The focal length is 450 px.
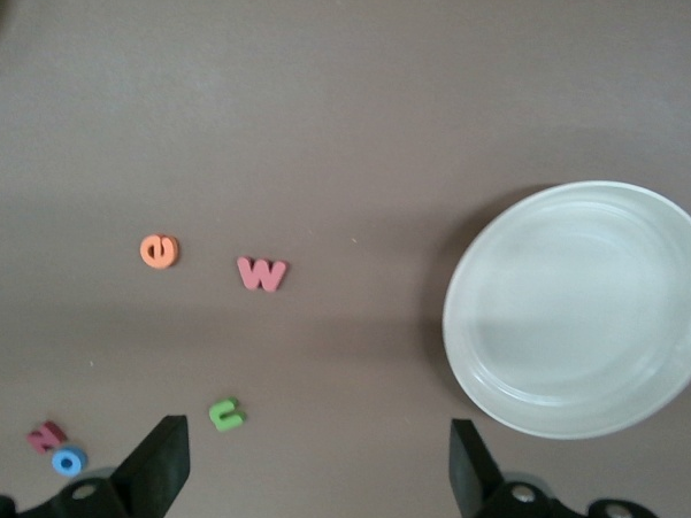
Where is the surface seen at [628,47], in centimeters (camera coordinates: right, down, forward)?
(19.1, -14.3, 29.8)

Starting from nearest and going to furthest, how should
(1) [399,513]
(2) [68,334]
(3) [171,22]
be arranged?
(3) [171,22] → (2) [68,334] → (1) [399,513]

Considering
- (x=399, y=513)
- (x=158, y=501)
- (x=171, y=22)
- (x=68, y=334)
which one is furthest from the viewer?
(x=399, y=513)

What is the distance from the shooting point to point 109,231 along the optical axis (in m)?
0.341

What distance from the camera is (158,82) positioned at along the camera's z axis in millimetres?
315

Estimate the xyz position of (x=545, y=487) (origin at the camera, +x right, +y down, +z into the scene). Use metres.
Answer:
(0.174, 0.200, 0.378)

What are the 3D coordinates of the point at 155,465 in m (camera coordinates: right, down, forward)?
(-0.053, 0.058, 0.124)

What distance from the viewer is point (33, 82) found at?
1.044 feet

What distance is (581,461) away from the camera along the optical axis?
0.370 meters

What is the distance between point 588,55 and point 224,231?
0.284 m

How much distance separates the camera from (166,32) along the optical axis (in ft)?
1.009

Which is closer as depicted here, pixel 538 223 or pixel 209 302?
pixel 538 223

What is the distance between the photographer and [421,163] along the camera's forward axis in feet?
1.052

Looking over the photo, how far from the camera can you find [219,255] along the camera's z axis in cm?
34.2

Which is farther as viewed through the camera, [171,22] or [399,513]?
[399,513]

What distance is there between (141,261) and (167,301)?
0.120 ft

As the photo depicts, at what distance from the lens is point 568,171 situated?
0.318 meters

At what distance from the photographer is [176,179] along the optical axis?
13.00 inches

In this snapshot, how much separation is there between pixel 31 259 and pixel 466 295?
1.105 ft

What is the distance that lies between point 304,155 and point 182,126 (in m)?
0.090

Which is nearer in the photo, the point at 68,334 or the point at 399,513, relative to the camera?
the point at 68,334

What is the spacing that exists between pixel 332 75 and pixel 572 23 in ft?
0.538

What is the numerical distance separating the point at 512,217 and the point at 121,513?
279mm
